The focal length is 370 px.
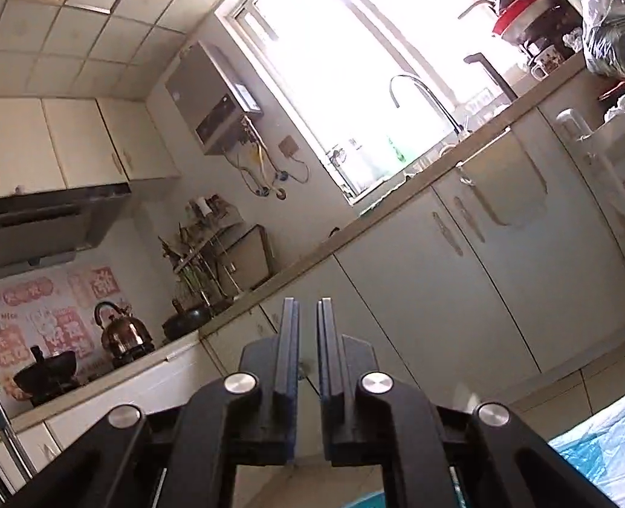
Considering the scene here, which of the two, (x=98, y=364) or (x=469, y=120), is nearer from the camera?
(x=469, y=120)

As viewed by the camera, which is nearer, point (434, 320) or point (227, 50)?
point (434, 320)

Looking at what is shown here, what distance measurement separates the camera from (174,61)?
1.96 metres

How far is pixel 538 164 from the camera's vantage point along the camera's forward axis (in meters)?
0.82

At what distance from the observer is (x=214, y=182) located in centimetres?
198.5

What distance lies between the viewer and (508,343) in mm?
966

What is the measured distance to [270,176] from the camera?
1.81 meters

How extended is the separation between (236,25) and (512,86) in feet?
4.99

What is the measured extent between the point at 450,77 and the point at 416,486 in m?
1.67

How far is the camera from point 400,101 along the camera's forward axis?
1507mm

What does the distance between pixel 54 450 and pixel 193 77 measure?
179.6cm

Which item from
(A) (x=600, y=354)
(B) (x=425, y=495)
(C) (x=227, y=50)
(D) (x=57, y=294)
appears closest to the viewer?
(B) (x=425, y=495)

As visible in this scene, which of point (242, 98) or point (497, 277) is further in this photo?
point (242, 98)

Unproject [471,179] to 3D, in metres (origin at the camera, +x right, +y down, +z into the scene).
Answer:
(0.372, -0.167, 0.800)

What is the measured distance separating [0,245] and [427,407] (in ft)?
5.97

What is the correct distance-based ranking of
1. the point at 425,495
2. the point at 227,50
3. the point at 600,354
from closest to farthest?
the point at 425,495, the point at 600,354, the point at 227,50

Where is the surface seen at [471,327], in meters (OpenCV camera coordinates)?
(0.463, 0.222, 1.010)

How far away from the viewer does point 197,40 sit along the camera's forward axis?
1.85 metres

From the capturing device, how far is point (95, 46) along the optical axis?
1468 mm

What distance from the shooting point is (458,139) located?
1.28 meters

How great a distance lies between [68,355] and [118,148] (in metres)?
1.17

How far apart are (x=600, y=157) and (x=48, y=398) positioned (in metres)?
1.78

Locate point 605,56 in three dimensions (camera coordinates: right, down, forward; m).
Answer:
(0.616, -0.390, 0.510)
